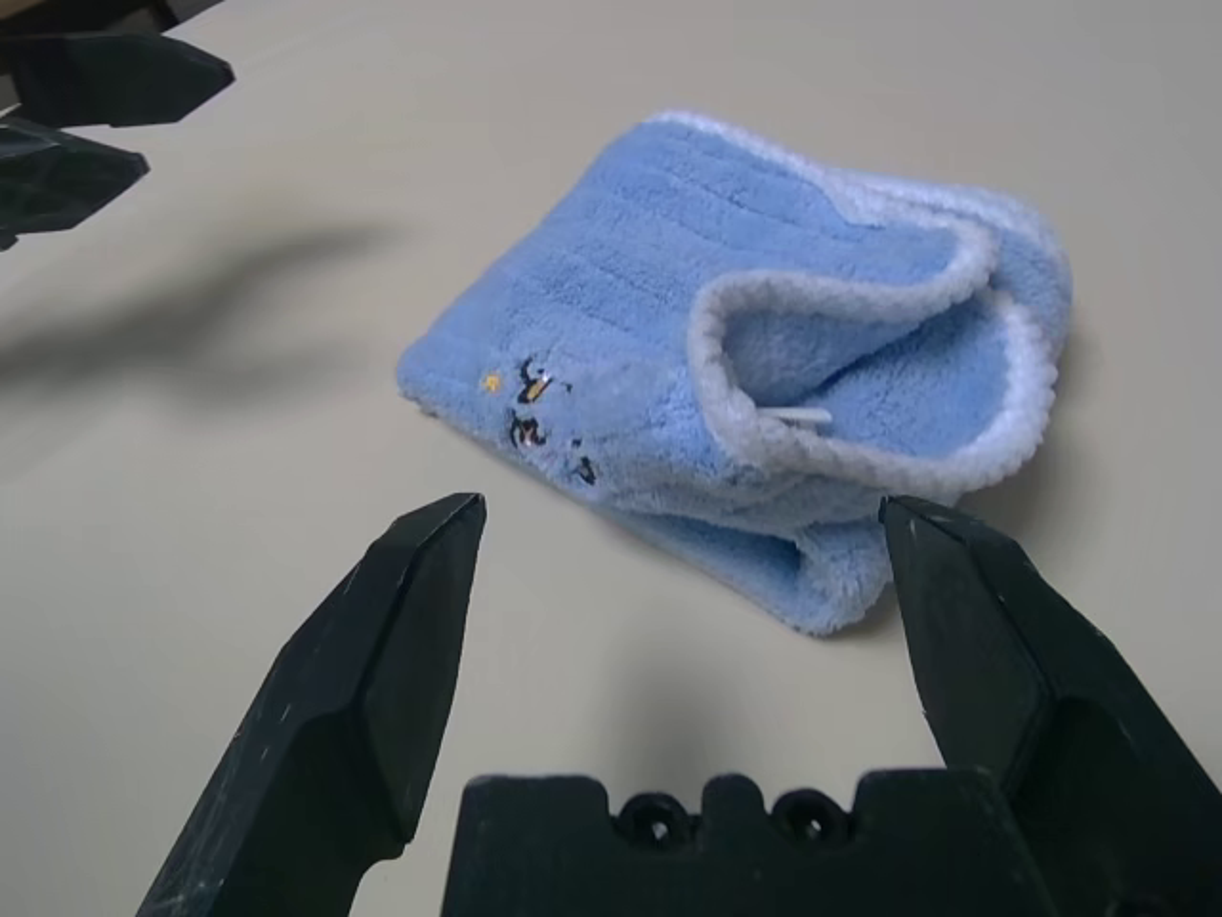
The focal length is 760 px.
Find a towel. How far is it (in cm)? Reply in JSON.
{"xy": [745, 339], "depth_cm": 15.7}
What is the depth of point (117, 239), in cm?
37.9
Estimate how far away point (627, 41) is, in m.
0.411
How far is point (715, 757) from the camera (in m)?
0.159
